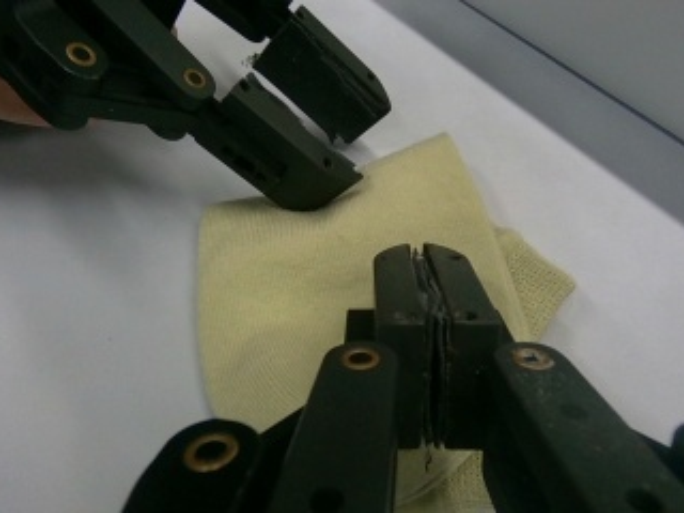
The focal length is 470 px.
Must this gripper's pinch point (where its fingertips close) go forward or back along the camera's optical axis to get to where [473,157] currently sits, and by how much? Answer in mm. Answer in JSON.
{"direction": "forward", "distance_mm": 48}

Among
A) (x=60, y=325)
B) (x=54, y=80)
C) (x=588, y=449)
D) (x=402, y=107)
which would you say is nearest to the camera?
(x=588, y=449)

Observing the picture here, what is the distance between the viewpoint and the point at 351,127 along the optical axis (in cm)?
15.0

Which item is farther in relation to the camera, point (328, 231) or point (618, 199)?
point (618, 199)

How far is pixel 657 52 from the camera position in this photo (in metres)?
0.139

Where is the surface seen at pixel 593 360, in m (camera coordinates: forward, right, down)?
(0.120, 0.068, 0.028)

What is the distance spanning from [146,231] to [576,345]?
13.6 cm

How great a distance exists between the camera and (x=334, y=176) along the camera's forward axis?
12.3cm

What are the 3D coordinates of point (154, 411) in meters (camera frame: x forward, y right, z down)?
(0.126, -0.049, 0.041)

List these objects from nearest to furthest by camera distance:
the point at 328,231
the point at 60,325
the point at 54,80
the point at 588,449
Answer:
the point at 588,449 < the point at 54,80 < the point at 328,231 < the point at 60,325

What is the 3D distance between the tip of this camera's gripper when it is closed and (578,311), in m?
0.053

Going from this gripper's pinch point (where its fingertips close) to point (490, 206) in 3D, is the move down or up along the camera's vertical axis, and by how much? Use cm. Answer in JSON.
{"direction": "up", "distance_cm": 2.5}

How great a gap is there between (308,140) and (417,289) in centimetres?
6.0

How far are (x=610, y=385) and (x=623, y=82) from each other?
0.352ft

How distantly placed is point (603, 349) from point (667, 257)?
0.127 feet

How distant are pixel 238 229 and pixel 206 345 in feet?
0.110

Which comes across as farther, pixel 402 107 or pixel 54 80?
pixel 402 107

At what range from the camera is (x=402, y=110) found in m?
0.173

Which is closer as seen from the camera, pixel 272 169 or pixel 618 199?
pixel 272 169

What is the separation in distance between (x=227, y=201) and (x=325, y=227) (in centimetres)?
4.7

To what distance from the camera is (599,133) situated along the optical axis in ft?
0.520

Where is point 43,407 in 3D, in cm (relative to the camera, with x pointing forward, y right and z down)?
(13.0, -8.0, 4.1)

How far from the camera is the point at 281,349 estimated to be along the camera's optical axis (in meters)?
0.106

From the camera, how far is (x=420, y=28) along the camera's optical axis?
196 mm

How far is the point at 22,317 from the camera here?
14.5 centimetres

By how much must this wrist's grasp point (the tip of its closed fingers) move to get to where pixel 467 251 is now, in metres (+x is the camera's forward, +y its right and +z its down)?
(-0.005, 0.012, -0.010)

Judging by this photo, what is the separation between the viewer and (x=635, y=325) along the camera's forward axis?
12.3 cm
